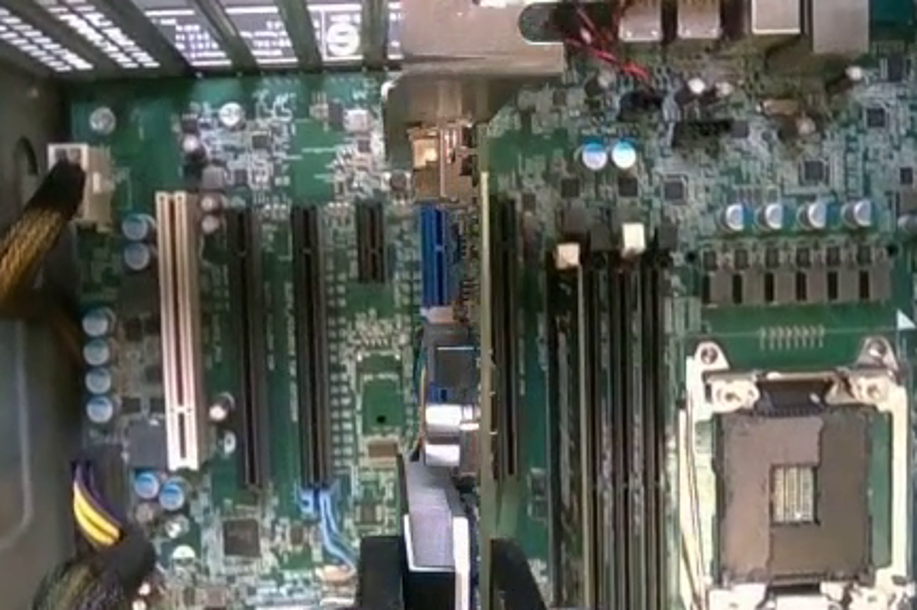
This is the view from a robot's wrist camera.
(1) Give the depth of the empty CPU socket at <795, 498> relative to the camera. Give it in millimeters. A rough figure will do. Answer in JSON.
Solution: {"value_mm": 273}
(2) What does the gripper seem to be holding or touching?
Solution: Apparently a circuit card seen edge-on
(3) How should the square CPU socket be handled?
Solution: Avoid touching the contacts inside it, because they bend easily.
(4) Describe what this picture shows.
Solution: The inside of a computer case, with a green motherboard that has expansion slots, memory slots and a CPU socket, and part of a gripper at the bottom.
